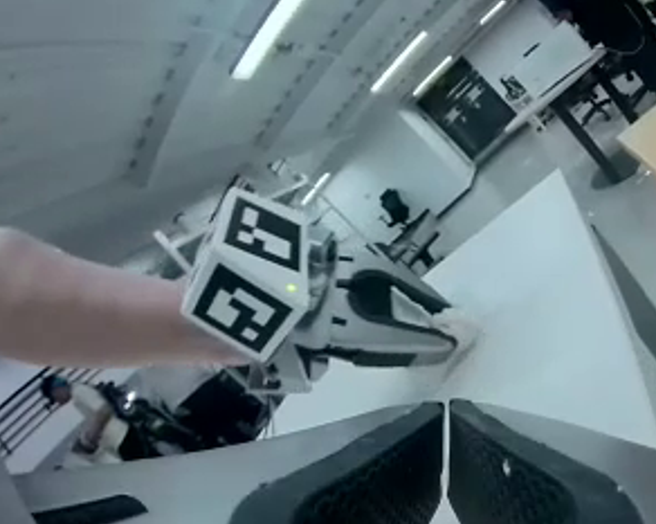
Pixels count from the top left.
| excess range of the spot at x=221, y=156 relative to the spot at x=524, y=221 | 386 centimeters. |
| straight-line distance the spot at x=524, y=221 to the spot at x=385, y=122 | 496 centimeters. |
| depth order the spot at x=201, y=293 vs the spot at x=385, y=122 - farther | The spot at x=385, y=122. |
